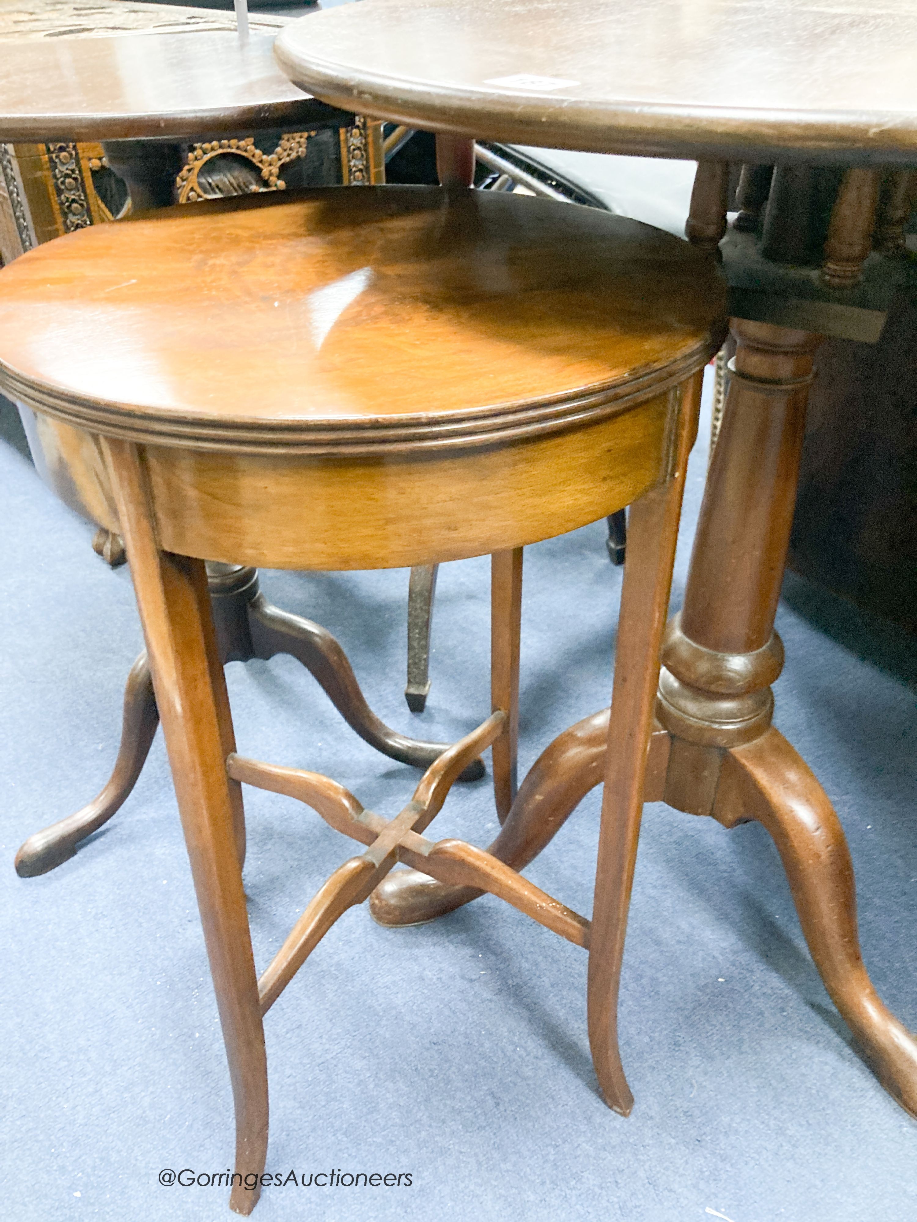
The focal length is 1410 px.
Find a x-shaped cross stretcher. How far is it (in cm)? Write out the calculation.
Location: (393, 852)
Endpoints: (229, 774), (588, 923)
Size in pixels = √((588 - 229)² + (923 - 774)²) = 389 px
True size ≈ 35.9 cm
Distance from the camera = focal length · true size / size in pixels = 1410 · 35.9 / 389 = 130.1 cm
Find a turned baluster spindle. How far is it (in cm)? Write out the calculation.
Location: (851, 229)
Endpoints: (837, 287), (865, 170)
Size in pixels = √((865 - 837)² + (287 - 170)²) = 120 px
True size ≈ 9.6 cm
Distance from the camera = focal length · true size / size in pixels = 1410 · 9.6 / 120 = 112.8 cm
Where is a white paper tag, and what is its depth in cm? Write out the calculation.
Location: (531, 82)
Endpoints: (484, 82), (579, 83)
Size in pixels = √((579 - 484)² + (83 - 82)²) = 95 px
True size ≈ 6.0 cm
Distance from the camera = focal length · true size / size in pixels = 1410 · 6.0 / 95 = 89.1 cm
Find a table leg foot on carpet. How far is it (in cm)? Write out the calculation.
Location: (112, 793)
Endpoints: (33, 876), (148, 666)
Size in pixels = √((148 - 33)² + (876 - 666)²) = 239 px
True size ≈ 26.8 cm
Distance from the camera = focal length · true size / size in pixels = 1410 · 26.8 / 239 = 158.1 cm
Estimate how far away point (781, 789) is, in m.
1.366
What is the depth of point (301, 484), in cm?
90.6
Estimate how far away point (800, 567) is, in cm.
209.0
